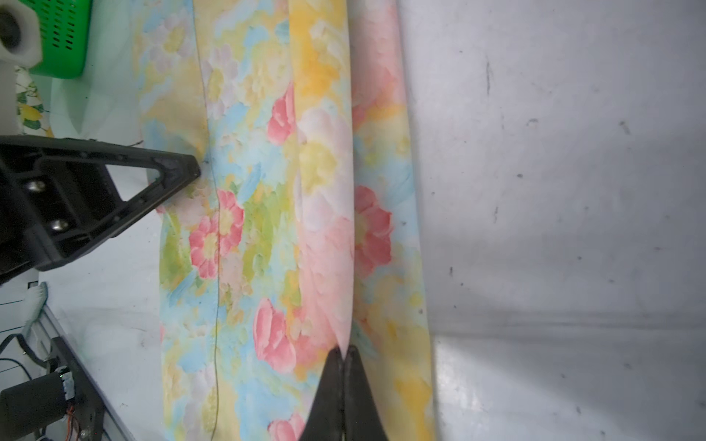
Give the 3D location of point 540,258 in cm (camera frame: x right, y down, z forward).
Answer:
(8.3, 1.5, 10.2)

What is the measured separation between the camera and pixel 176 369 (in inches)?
8.01

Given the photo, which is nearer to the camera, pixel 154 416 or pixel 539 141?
pixel 539 141

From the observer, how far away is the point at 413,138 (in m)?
0.124

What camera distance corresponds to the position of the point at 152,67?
0.215 m

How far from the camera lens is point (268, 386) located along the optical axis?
0.491 feet

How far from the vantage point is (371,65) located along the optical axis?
124 millimetres

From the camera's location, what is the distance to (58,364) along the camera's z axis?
38.7 cm

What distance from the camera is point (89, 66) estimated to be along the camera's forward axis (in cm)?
35.5

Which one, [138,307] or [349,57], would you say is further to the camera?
[138,307]

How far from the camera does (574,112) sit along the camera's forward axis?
97 mm

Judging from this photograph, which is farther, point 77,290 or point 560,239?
point 77,290

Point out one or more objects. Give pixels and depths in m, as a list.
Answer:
- floral skirt (244, 228): 0.162 m

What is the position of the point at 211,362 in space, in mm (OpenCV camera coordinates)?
(-97, 100, 183)

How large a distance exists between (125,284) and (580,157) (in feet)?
1.363

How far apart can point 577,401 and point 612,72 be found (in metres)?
0.119

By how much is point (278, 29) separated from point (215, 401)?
0.239 metres

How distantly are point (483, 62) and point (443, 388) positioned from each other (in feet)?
0.479
